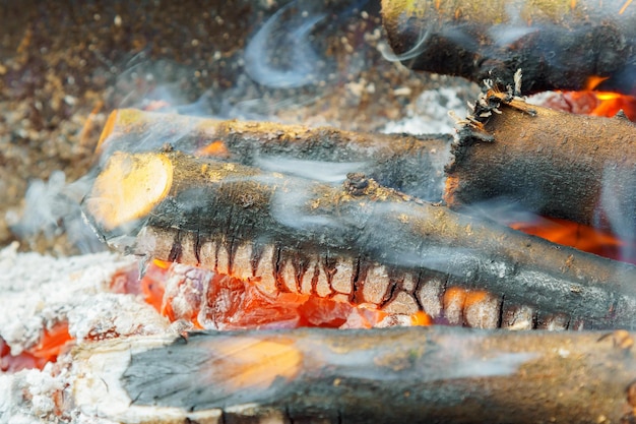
i need the depth for the split firewood at x=290, y=148
In centimetres, please. Return JSON.
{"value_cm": 73.3}
Need to know if the spot at pixel x=473, y=205 is further from the camera than the spot at pixel x=597, y=357. Return JSON.
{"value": true}
Could you figure out which of the spot at pixel x=510, y=305 and the spot at pixel x=334, y=10 is farther away? Return JSON.
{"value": "spot at pixel x=334, y=10"}
